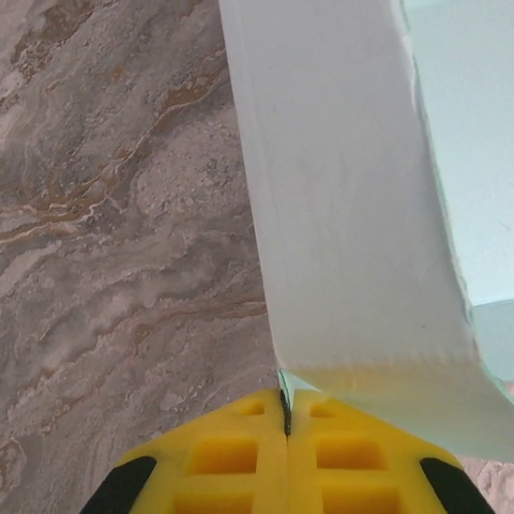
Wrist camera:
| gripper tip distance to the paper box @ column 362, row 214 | 50 millimeters |
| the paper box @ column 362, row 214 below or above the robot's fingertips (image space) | above |
